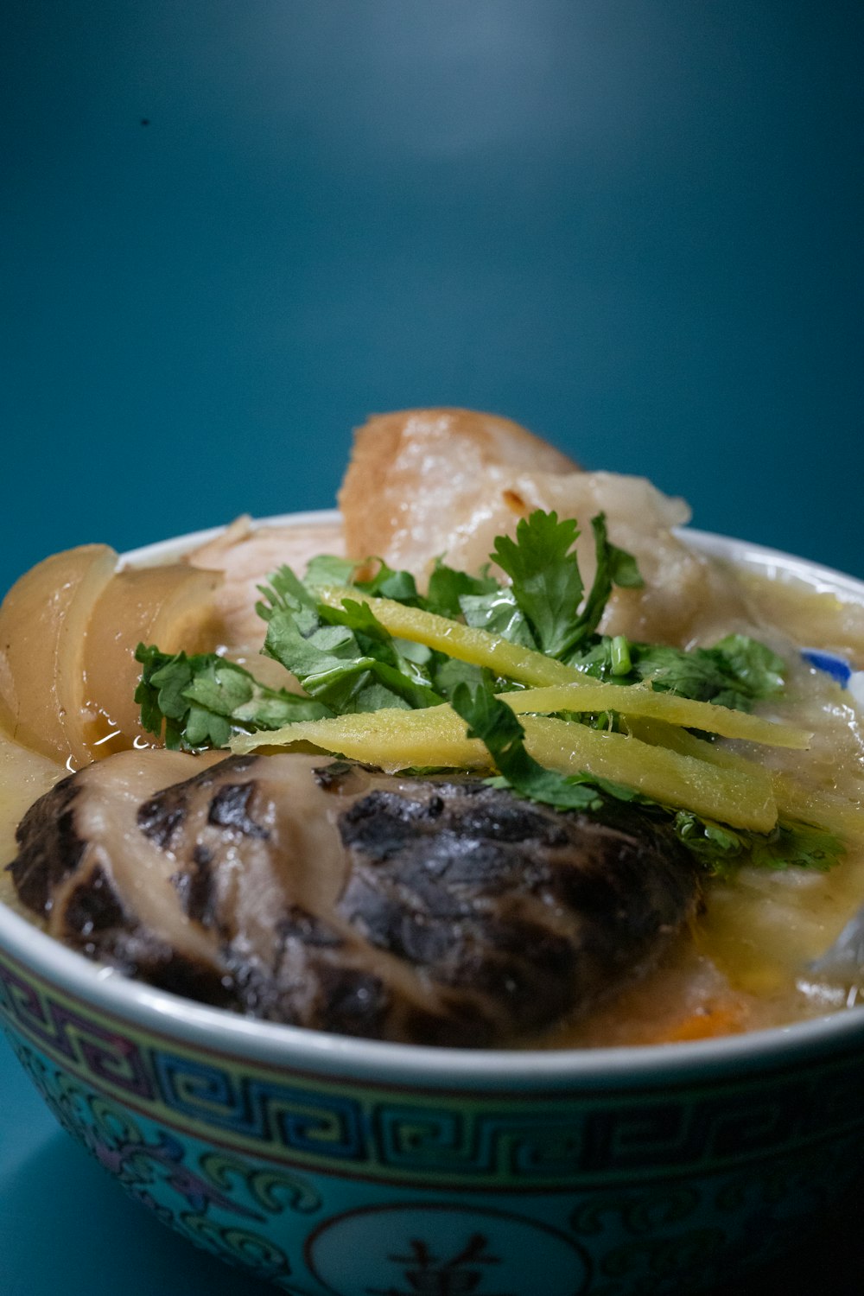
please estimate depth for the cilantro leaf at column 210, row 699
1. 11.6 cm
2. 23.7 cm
2
